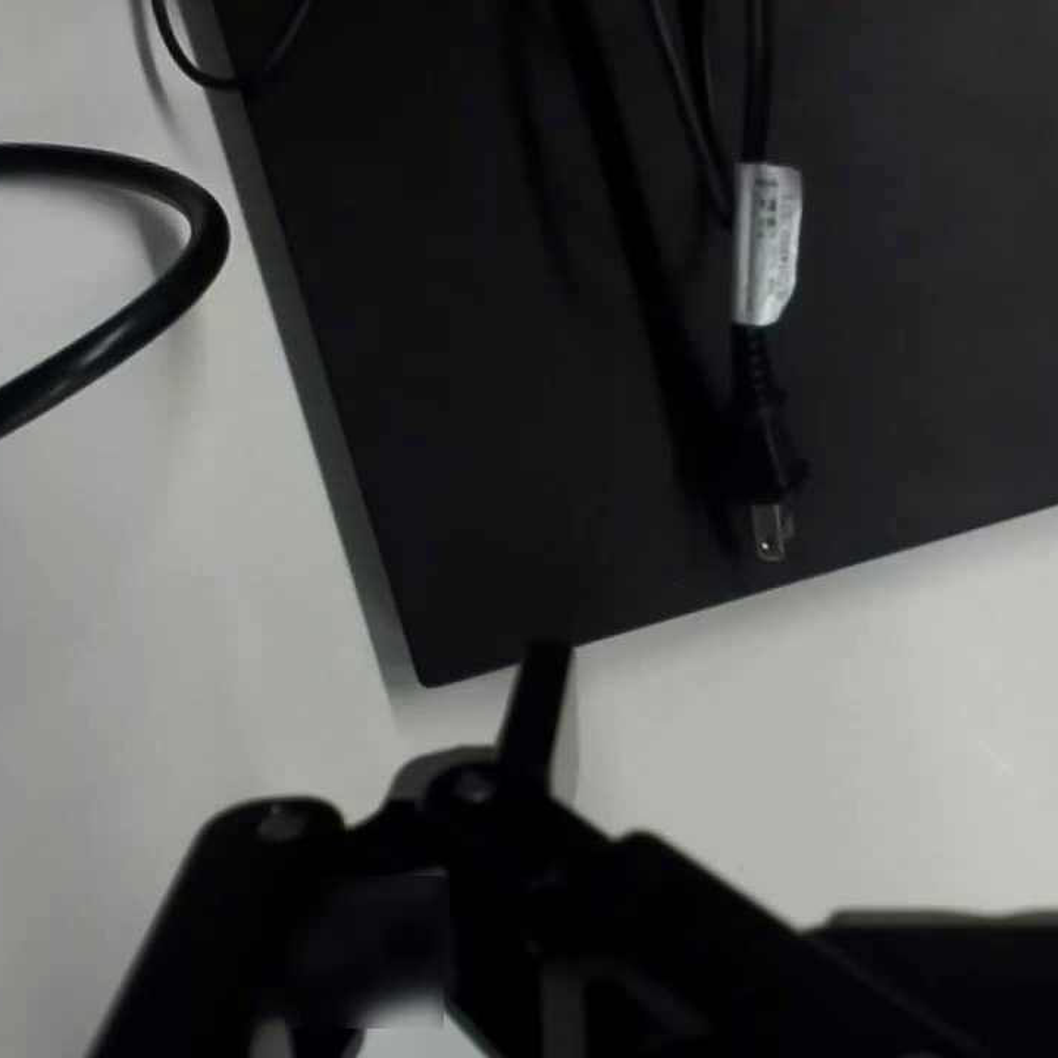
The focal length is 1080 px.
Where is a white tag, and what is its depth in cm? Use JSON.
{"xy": [769, 203], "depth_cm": 23.9}
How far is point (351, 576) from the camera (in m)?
0.295
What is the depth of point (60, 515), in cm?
29.2
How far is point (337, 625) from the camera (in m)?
0.295
